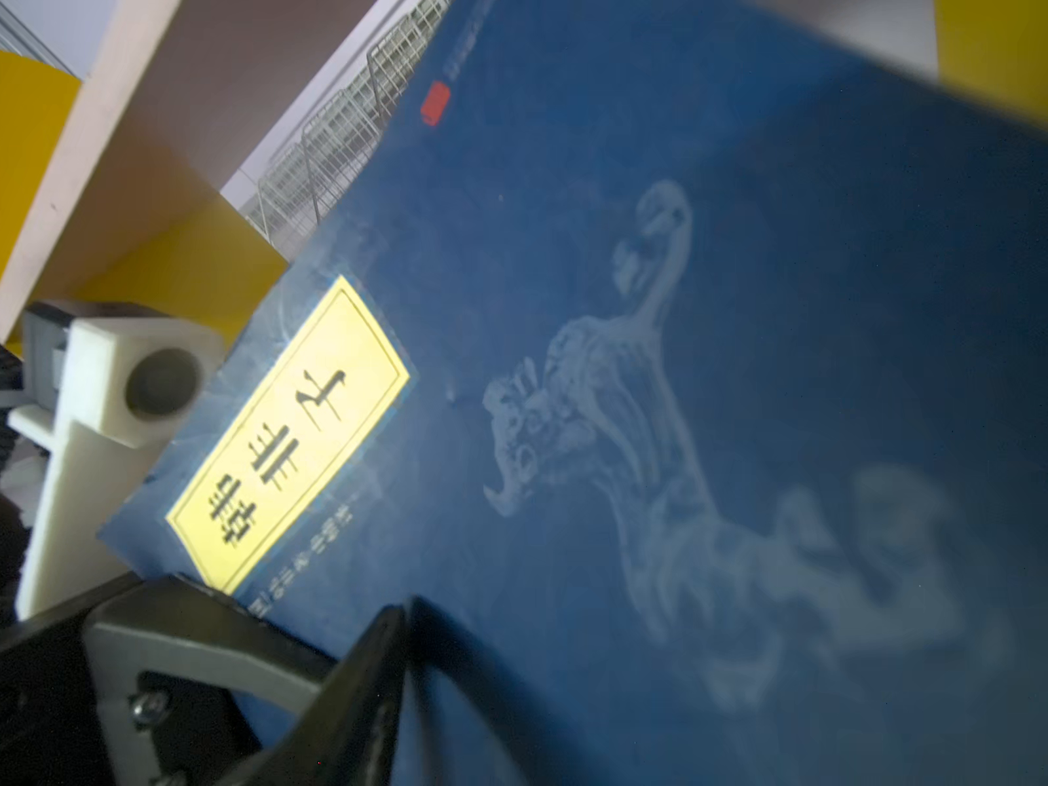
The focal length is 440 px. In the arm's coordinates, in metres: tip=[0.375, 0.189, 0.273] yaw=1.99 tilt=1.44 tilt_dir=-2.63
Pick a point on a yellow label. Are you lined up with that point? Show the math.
Yellow label: pixel (327, 391)
Where the gripper would land if lowered vertically: (503, 632)
Offset right in the picture: about -0.011 m
Offset up in the picture: about 0.031 m
Picture right, in the arm's axes = (cos(yaw), sin(yaw)) = (cos(1.99), sin(1.99)) = (-0.407, 0.913)
Picture up, in the arm's axes = (-sin(yaw), cos(yaw)) = (-0.913, -0.407)
Move = offset right * picture right + offset up * picture up = -0.011 * (-0.407, 0.913) + 0.031 * (-0.913, -0.407) = (-0.024, -0.023) m
Goal = tip + move = (0.375, 0.189) + (-0.024, -0.023) = (0.351, 0.166) m
Length of the move = sqrt((-0.024)^2 + (-0.023)^2) = 0.033 m
Lined up (within 0.02 m)? 0.033 >= 0.02, so no
